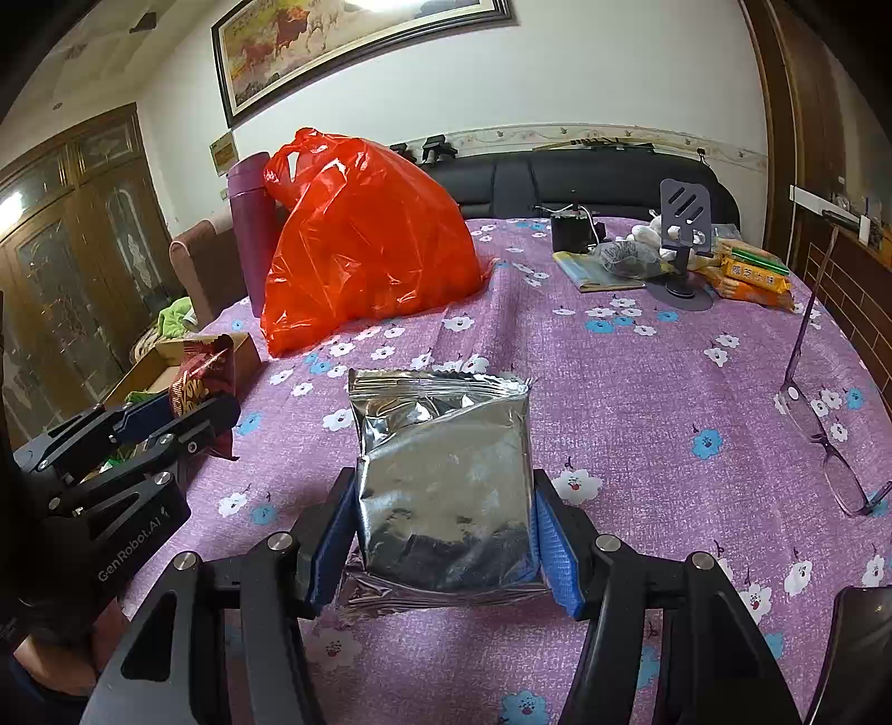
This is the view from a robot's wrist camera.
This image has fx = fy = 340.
1. Estimate the silver foil packet at pixel (444, 472)'s real width, not how big it looks in the image.
a. 8.3 centimetres
b. 5.6 centimetres
b.
2. Compute the depth of the box at pixel (153, 373) in camera coordinates.
a. 256.8 centimetres
b. 34.7 centimetres
c. 131.8 centimetres
d. 67.6 centimetres
b.
3. Taking depth into account, what's the distance between the red snack packet at pixel (205, 373) and the silver foil packet at pixel (444, 472)?
a. 12.5 centimetres
b. 19.0 centimetres
a.
